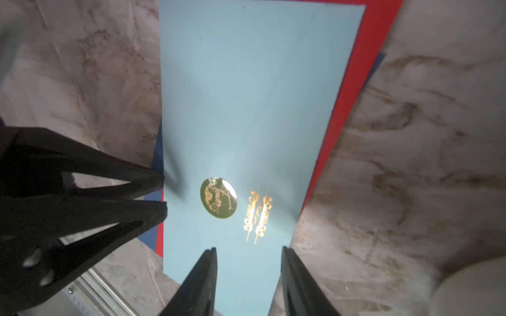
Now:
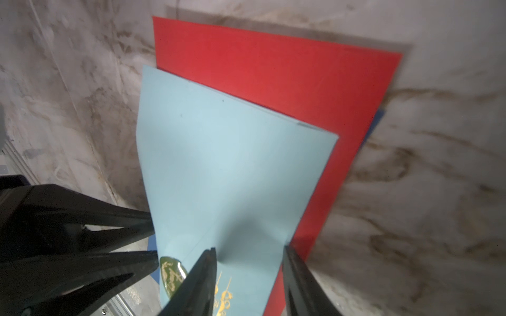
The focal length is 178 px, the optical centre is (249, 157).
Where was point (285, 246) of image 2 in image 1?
moved
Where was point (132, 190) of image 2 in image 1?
[131, 148]
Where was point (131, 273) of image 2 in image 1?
[141, 222]
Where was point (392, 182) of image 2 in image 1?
[397, 130]
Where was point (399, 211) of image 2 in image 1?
[399, 154]
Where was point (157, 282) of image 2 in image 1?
[150, 246]
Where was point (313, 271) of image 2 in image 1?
[322, 211]
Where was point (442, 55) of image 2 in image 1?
[448, 32]
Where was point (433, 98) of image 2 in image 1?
[437, 64]
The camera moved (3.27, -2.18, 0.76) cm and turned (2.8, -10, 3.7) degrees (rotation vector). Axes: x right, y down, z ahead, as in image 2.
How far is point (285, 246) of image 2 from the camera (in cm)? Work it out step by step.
Same point in image 1: it moved, so can't triangulate
Depth ≈ 9.1 cm
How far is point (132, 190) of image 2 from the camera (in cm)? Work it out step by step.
Same point in image 1: (131, 148)
Lens distortion: small
Corrected for the turn = (131, 148) rotated by (-2.8, 10, -3.7) degrees = (171, 163)
Disparity in x = 171 - 132 = 39 px
Pixels from centre = 171 - 249 = -78 px
Depth = (focal length * move right - pixels from centre * move ahead) / disparity = (178 * 3.27 - (-78) * 0.76) / 39 = (582.06 - (-59.28)) / 39 = 641.34 / 39 = 16.4 cm
